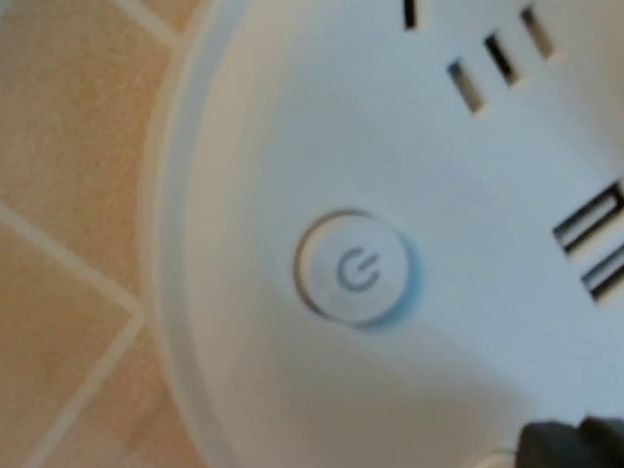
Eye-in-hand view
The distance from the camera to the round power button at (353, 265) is 122 millimeters.
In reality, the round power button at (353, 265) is 16 millimeters wide.
